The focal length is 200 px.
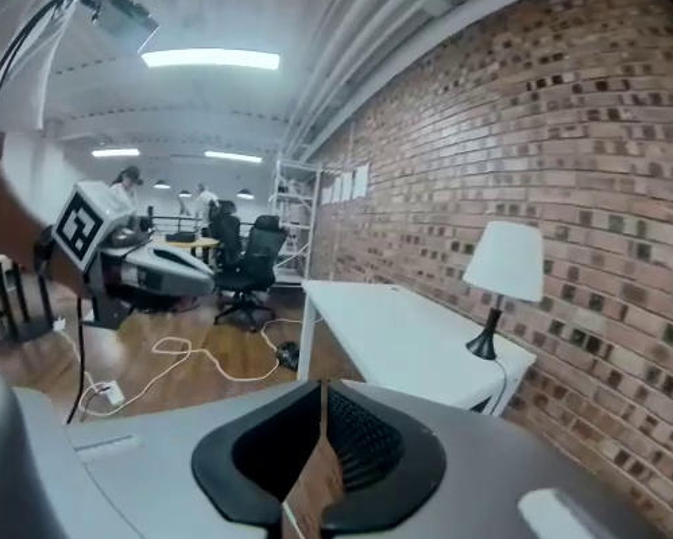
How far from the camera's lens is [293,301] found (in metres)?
2.74

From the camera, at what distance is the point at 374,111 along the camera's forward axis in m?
1.60

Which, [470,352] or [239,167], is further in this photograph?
[239,167]

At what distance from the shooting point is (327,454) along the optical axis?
0.77 metres

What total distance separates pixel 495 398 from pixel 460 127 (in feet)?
3.92

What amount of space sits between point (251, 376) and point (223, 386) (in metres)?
0.20

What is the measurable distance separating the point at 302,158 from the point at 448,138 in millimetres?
4008

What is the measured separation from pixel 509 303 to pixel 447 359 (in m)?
0.42

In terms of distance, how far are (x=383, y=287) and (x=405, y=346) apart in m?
0.64

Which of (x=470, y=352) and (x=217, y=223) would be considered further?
(x=217, y=223)

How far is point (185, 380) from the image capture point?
3.316 ft

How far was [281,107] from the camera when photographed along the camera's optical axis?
9.575 feet

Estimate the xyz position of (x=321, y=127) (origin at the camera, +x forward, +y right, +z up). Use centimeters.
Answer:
(308.6, -22.0, 241.8)

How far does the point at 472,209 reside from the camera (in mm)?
813

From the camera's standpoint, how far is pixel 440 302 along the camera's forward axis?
94.8cm

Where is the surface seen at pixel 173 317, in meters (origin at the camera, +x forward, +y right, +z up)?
(1.695, -1.677, -0.478)

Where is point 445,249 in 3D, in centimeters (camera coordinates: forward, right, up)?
(94.5, 53.6, 10.0)

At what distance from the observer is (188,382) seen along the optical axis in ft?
3.30

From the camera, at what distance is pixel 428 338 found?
0.57 meters

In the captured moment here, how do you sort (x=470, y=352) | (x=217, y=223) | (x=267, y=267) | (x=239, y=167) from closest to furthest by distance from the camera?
(x=470, y=352) < (x=267, y=267) < (x=217, y=223) < (x=239, y=167)

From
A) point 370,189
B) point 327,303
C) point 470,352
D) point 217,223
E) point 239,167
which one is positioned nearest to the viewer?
point 470,352

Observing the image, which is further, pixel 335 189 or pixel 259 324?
pixel 335 189

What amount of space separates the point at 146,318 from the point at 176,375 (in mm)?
1014
